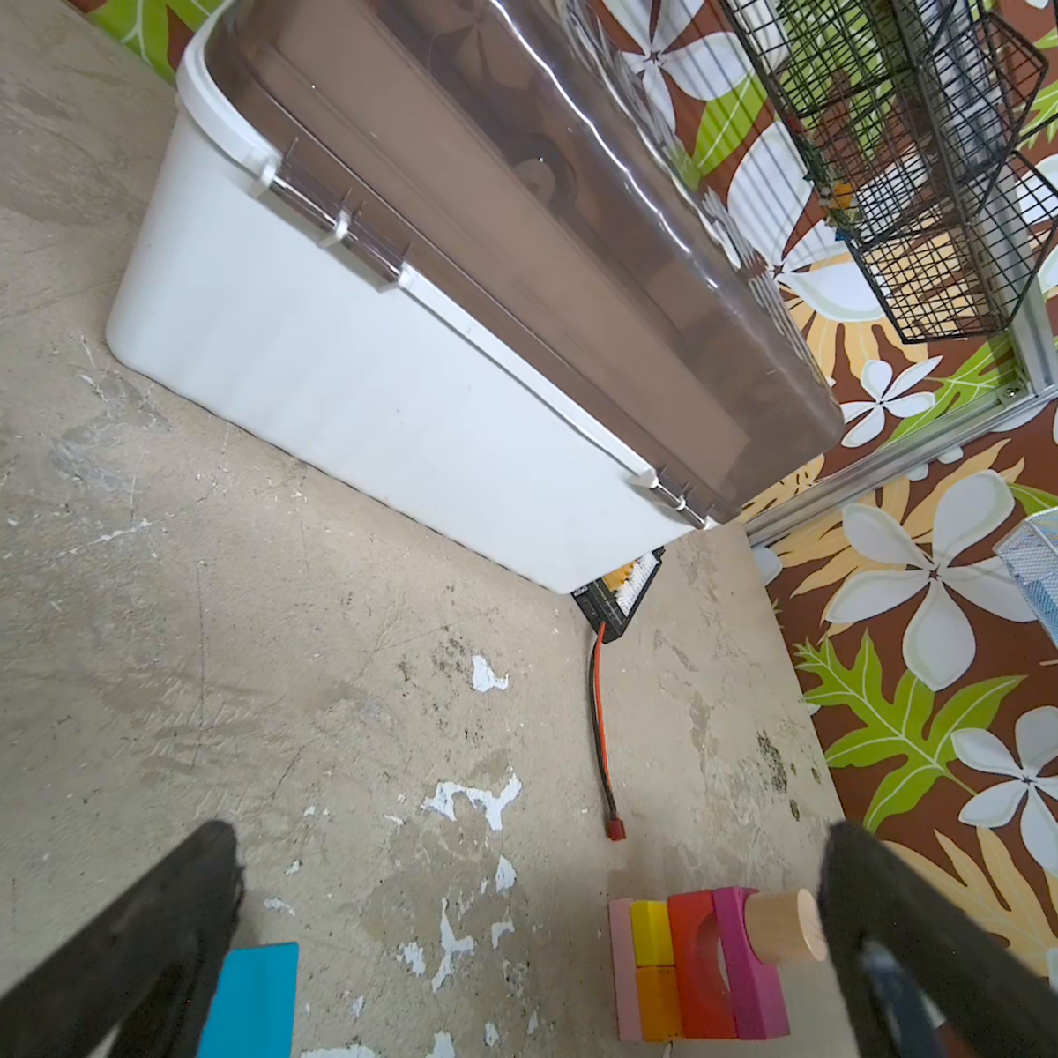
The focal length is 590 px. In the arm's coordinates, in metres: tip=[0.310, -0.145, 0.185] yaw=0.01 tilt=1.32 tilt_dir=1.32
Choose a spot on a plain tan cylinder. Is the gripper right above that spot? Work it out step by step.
Plain tan cylinder: pixel (784, 927)
Spot straight below the gripper: (120, 991)
Gap right in the picture ≈ 0.259 m
Gap up in the picture ≈ 0.034 m
Picture right, in the arm's axes = (cos(yaw), sin(yaw)) = (cos(0.01), sin(0.01)) = (1.000, 0.010)
Picture up, in the arm's axes = (-sin(yaw), cos(yaw)) = (-0.010, 1.000)
Move = gap right × picture right + gap up × picture up = 0.259 × (1.000, 0.010) + 0.034 × (-0.010, 1.000) = (0.259, 0.037) m
Target = tip + move = (0.310, -0.145) + (0.259, 0.037) = (0.569, -0.108) m
Length of the move = √(0.259² + 0.037²) = 0.262 m
Lined up (within 0.02 m)? 0.262 ≥ 0.02, so no
